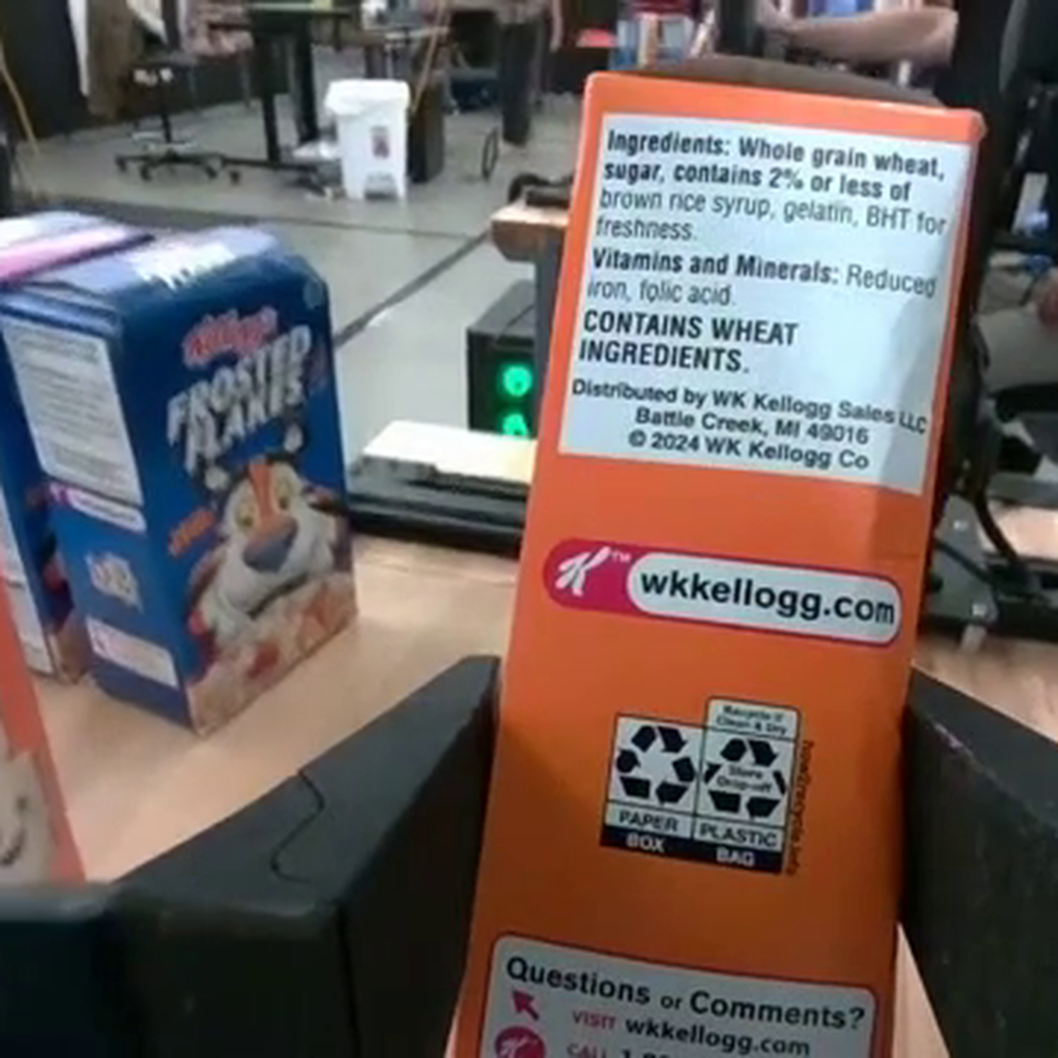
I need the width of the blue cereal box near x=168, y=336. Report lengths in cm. 7.8 cm
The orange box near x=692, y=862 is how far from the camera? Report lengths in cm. 8.9 cm
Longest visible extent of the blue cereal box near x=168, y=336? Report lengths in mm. 129 mm
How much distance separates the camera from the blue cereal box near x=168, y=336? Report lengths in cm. 22.5 cm
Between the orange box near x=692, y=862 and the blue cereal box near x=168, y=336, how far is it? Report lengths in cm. 19.3 cm
